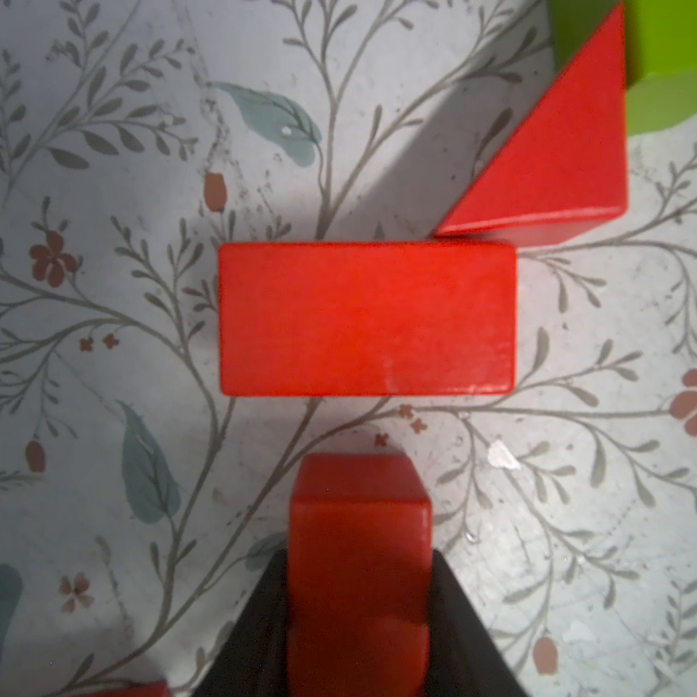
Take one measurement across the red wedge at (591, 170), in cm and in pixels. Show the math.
Physical span ≈ 2.5 cm
Opposite edges: (526, 118), (628, 199)
Apparent span = √((628 - 526)² + (199 - 118)²) = 130 px
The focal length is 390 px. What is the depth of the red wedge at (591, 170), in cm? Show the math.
Distance from the camera = focal length · physical span / apparent span = 390 · 2.5 / 130 = 7.5 cm
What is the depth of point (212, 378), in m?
0.105
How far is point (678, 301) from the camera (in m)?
0.104
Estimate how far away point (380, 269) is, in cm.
7.6
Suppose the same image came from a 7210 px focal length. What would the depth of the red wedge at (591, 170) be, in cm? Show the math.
Distance from the camera = focal length · physical span / apparent span = 7210 · 2.5 / 130 = 138.7 cm
